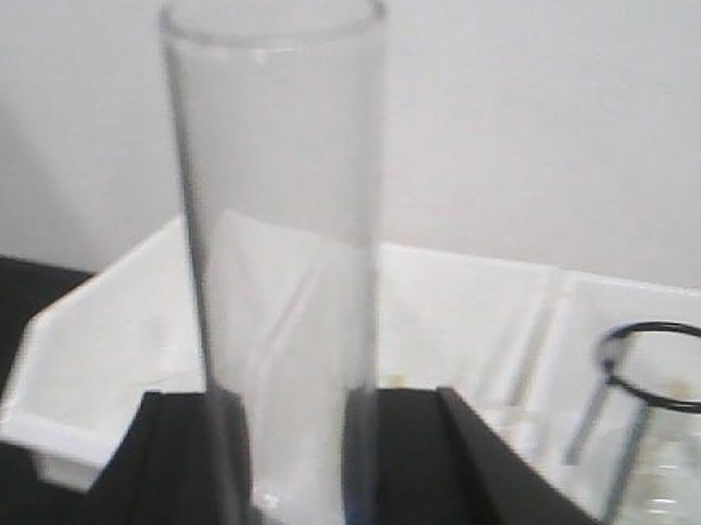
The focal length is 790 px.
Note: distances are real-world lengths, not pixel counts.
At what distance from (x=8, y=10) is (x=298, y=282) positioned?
2.409ft

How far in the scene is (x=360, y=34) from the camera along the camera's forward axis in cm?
9.2

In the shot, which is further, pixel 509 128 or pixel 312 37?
pixel 509 128

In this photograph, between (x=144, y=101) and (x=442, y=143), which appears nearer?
(x=442, y=143)

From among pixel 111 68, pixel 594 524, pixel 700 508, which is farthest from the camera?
pixel 111 68

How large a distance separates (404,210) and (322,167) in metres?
0.572

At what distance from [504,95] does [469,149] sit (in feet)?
0.164

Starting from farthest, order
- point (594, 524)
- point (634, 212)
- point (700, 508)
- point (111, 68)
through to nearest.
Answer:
1. point (111, 68)
2. point (634, 212)
3. point (700, 508)
4. point (594, 524)

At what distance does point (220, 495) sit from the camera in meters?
0.095

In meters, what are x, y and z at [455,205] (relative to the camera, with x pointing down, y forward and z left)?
(-0.046, 0.642, -0.084)

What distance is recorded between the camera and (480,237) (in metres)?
0.646

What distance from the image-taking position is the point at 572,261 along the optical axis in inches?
24.79

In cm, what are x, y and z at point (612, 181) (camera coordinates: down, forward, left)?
(-5.9, 59.3, -19.0)

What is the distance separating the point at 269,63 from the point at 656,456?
1.459 feet

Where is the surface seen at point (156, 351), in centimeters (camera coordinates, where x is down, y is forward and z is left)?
(7.3, 63.7, 15.8)

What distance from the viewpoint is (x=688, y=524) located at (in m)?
0.478

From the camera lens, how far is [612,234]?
0.609 meters

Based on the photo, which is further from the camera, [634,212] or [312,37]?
[634,212]

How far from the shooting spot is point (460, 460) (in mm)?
98

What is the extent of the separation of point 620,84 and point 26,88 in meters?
0.533

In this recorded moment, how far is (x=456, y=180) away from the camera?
0.633 meters

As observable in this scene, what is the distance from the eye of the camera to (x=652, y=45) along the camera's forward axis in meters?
0.547

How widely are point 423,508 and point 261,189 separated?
1.58 inches
